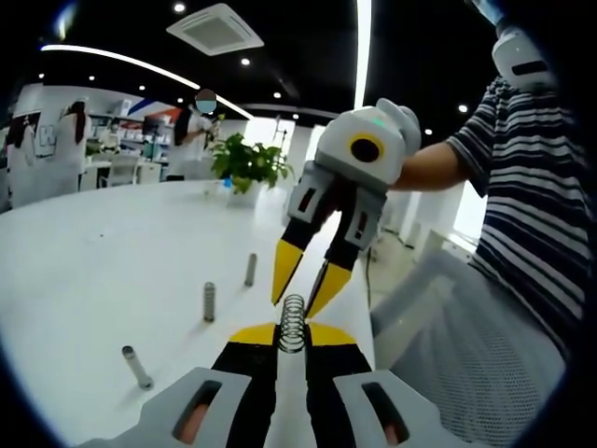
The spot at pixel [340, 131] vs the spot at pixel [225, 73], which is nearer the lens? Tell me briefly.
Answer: I'd say the spot at pixel [340, 131].
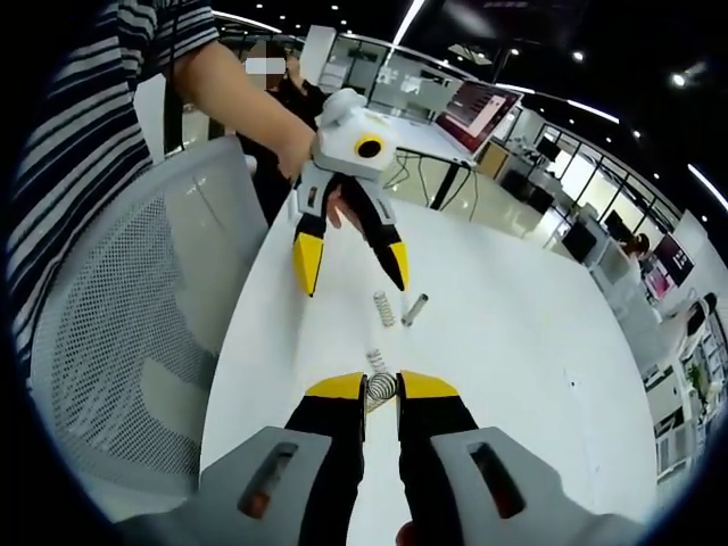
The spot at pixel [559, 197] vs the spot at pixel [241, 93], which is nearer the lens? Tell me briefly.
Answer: I'd say the spot at pixel [241, 93].
